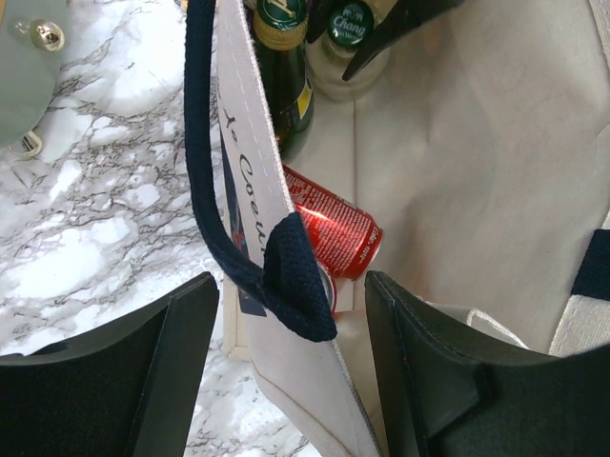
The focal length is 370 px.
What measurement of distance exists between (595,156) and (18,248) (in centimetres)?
42.8

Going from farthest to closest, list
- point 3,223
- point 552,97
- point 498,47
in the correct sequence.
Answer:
point 3,223 → point 498,47 → point 552,97

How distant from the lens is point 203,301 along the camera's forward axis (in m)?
0.13

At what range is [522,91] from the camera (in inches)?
8.98

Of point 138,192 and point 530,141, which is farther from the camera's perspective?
point 138,192

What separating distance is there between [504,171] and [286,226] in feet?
0.65

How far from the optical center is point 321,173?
370 mm

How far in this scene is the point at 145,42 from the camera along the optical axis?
36.3 centimetres

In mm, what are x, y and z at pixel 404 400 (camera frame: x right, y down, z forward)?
(24, 41, 92)

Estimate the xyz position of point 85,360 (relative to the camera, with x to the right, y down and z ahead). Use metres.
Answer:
(-0.038, 0.022, 0.064)

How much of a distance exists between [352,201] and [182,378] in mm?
285

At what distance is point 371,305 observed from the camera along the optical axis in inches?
5.33

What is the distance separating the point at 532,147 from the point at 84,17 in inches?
16.10

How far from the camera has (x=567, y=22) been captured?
0.20 metres

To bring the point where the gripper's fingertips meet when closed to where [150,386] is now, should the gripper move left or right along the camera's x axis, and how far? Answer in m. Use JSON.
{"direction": "left", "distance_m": 0.029}

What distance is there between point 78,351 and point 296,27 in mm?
181

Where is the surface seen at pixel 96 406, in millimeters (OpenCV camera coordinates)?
(-36, 30, 63)

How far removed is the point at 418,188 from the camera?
32.7 cm

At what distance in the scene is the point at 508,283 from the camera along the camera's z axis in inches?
8.46

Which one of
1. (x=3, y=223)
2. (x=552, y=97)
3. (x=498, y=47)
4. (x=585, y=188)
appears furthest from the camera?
(x=3, y=223)

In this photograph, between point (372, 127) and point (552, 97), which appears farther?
point (372, 127)

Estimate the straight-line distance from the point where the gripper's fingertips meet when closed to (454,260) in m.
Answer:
0.15

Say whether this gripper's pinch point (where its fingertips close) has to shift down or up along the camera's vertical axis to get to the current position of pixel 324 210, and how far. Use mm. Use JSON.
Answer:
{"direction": "up", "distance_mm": 37}

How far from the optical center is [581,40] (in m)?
0.20

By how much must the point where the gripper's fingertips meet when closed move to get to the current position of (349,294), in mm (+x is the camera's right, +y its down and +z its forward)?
(46, 39, 205)

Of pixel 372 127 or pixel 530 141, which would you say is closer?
pixel 530 141

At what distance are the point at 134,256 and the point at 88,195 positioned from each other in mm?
71
